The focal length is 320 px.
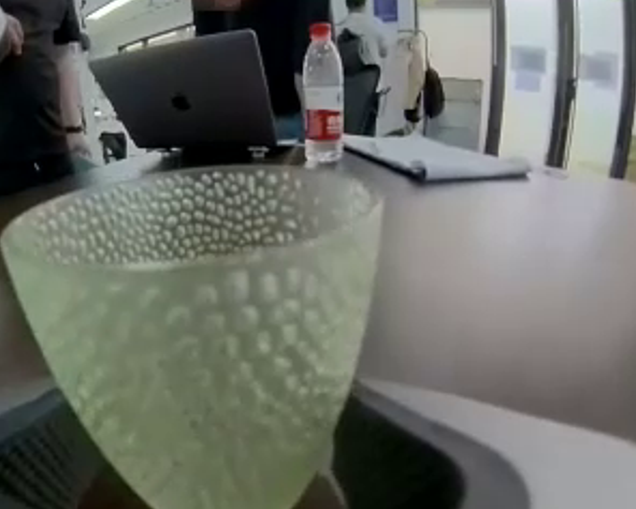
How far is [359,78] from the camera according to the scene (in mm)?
1545

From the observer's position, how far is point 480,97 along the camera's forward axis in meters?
3.27

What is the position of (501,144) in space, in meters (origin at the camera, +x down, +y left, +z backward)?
(-1.164, -2.138, -3.553)

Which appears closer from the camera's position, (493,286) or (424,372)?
(424,372)

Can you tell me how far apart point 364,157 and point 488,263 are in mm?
380

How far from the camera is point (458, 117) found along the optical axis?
3.36m

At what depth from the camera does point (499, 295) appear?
213 mm

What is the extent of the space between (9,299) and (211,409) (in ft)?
0.70

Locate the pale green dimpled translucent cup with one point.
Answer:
[196,329]

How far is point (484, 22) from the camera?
3.02m

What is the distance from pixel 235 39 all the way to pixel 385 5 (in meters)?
3.67

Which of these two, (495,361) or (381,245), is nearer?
(495,361)

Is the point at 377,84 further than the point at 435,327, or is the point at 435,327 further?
the point at 377,84

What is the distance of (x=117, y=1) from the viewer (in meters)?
2.62

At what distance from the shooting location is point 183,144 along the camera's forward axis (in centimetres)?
55.9

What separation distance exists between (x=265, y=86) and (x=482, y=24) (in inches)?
153.98

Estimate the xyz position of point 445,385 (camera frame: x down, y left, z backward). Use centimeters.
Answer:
(5.9, -6.0, -14.9)

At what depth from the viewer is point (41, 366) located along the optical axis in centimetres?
12.4
